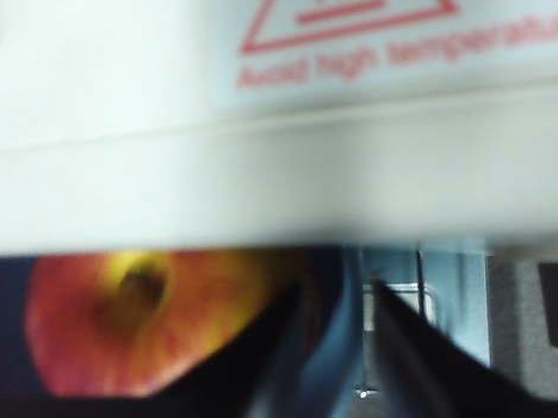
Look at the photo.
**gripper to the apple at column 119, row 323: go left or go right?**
left

